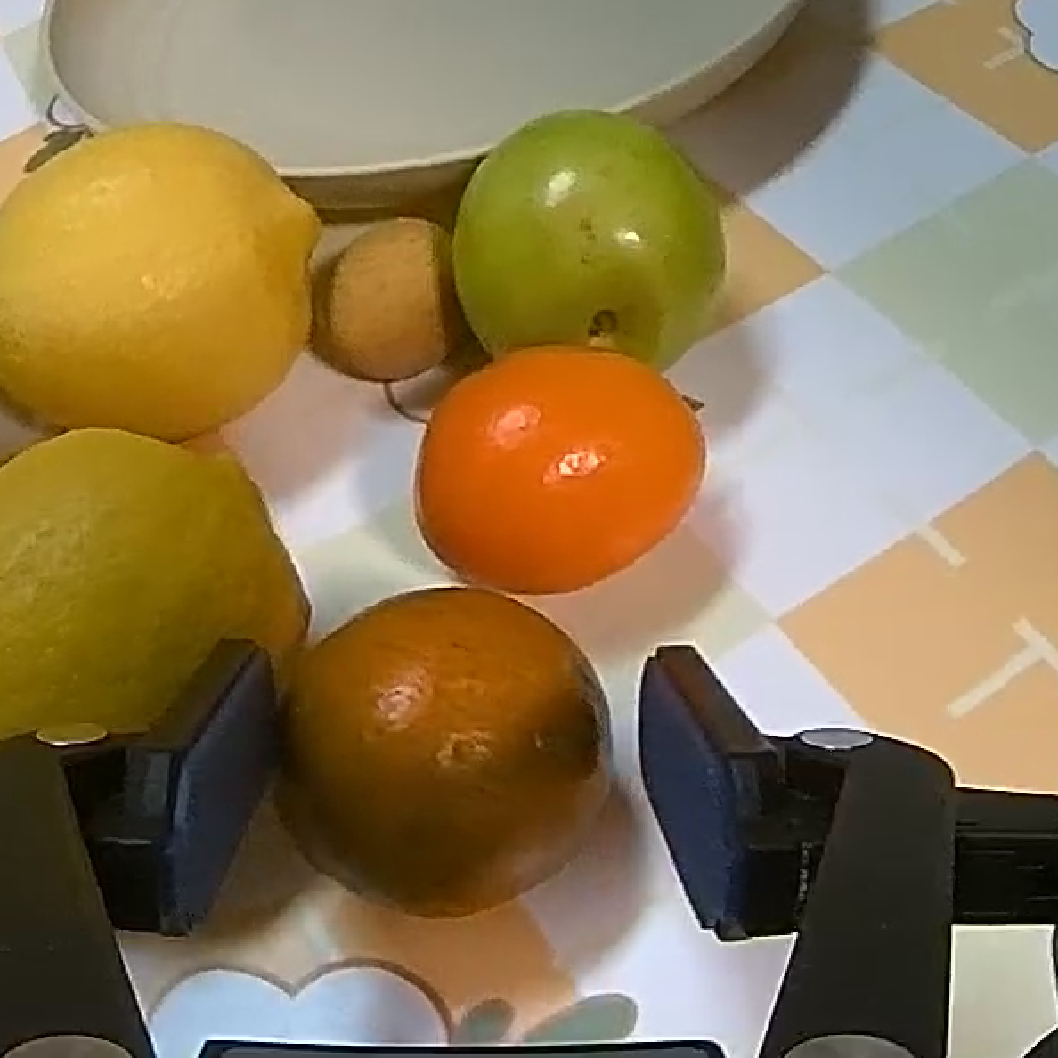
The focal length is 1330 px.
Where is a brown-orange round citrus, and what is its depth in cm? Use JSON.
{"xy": [444, 747], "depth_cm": 14.6}
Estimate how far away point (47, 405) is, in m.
0.23
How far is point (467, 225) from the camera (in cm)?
22.8
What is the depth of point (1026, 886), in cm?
9.1
